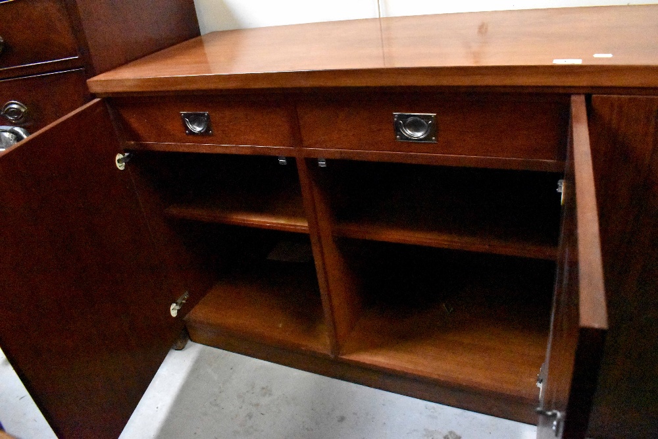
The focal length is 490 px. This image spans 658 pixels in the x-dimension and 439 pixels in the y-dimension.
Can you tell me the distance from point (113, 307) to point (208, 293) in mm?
412

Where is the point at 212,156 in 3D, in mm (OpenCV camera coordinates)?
(-325, -177, 1379)

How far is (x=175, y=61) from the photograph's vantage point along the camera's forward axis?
100 cm

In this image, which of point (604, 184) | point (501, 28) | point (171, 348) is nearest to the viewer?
point (604, 184)

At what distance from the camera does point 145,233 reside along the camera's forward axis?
3.57 feet

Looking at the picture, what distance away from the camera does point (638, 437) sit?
923mm

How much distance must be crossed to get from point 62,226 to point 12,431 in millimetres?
667

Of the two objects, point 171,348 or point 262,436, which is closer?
point 262,436

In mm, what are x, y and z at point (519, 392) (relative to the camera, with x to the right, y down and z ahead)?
(372, 338, 962)

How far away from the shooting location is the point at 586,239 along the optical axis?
400 millimetres

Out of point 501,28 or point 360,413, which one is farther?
point 360,413

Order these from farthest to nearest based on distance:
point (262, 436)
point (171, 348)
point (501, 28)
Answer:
point (171, 348) → point (262, 436) → point (501, 28)

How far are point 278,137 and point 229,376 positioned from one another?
2.21 feet

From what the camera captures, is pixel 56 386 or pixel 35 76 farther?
pixel 35 76

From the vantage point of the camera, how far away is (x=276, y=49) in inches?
38.2

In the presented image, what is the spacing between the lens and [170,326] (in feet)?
3.92

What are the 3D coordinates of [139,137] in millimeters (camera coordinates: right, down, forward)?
(-390, -168, 1015)

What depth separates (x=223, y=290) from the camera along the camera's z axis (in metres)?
1.38

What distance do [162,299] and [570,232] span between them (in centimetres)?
94

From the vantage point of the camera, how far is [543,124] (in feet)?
2.30

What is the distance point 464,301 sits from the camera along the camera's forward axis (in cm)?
121

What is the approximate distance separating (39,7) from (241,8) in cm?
50

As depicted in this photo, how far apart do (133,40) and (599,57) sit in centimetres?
90
